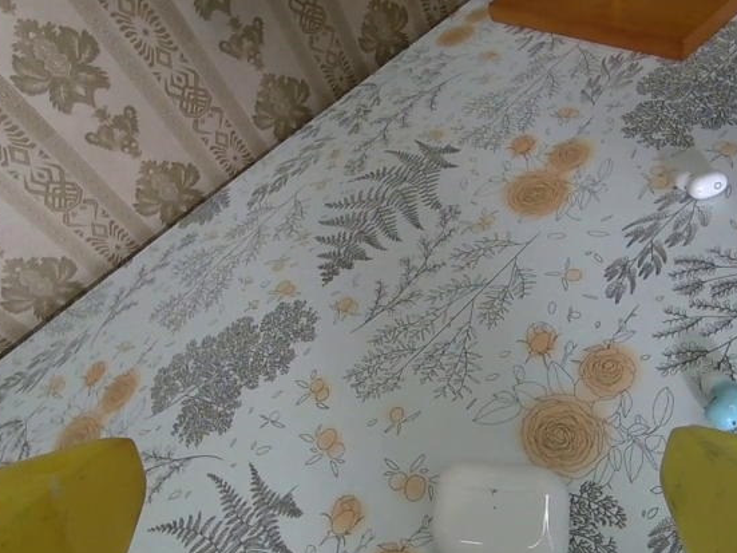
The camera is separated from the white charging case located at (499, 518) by 0.221 m.
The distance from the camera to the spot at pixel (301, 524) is 0.276 m.
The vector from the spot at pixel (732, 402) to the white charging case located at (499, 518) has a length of 0.113 m.
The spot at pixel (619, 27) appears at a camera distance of 0.419 m.
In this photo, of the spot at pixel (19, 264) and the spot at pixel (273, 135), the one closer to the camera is the spot at pixel (19, 264).
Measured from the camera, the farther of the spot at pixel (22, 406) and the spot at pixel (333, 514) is the spot at pixel (22, 406).
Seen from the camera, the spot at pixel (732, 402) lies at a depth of 0.219 m.
